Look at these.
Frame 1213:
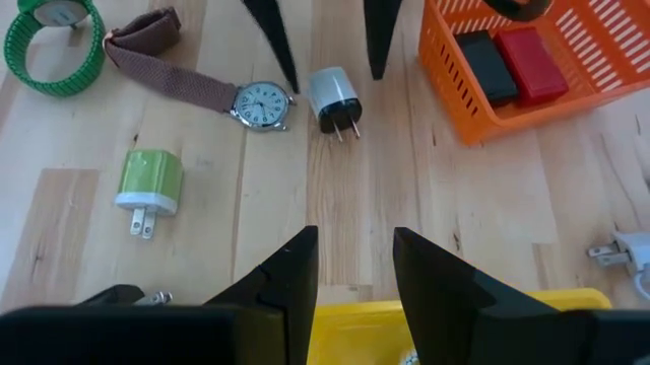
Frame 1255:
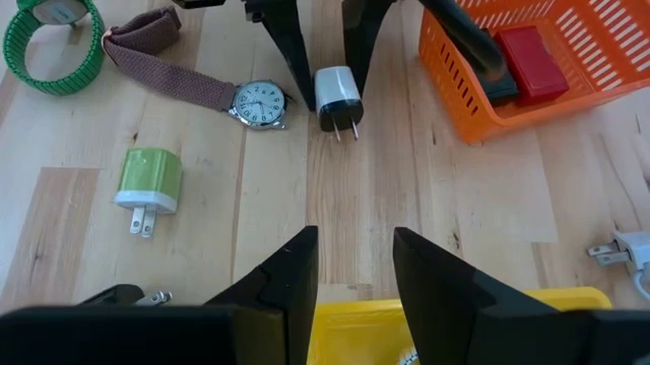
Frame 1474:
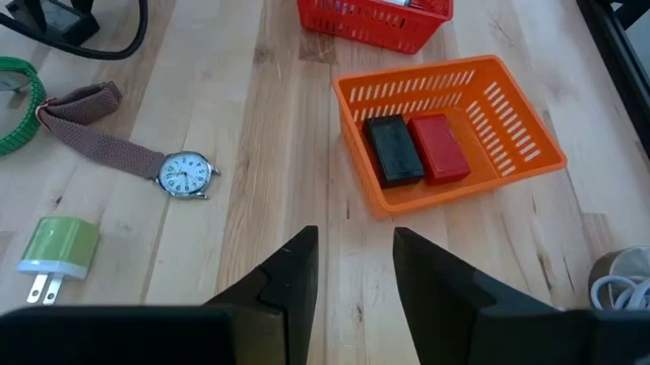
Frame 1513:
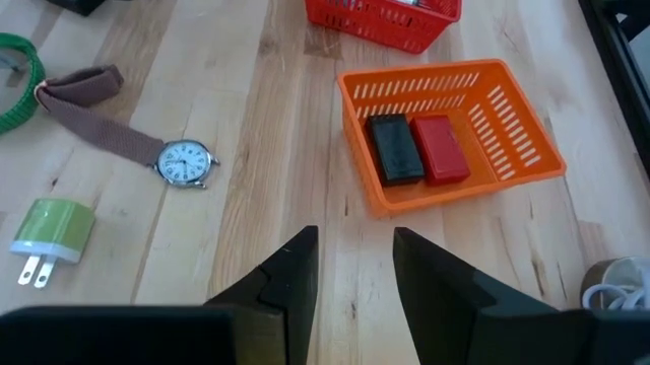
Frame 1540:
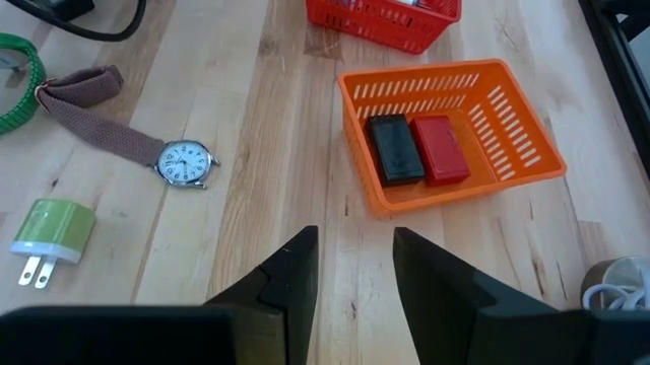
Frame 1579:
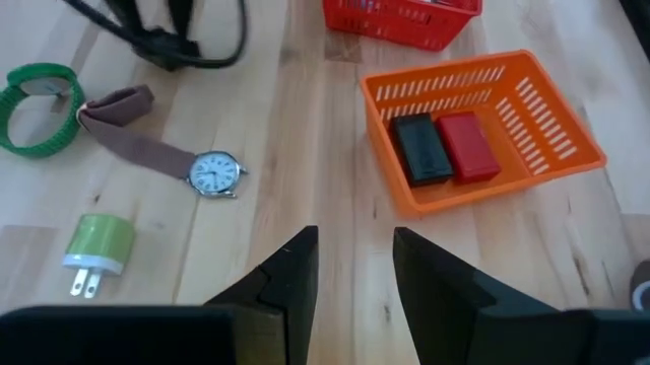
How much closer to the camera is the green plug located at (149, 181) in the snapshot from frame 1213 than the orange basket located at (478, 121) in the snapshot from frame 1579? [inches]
4.5 inches

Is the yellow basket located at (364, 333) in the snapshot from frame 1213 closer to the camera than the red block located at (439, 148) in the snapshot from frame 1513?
yes

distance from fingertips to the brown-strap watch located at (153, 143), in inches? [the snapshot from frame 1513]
8.4 inches

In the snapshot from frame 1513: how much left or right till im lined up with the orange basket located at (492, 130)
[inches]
right: 5.5 inches

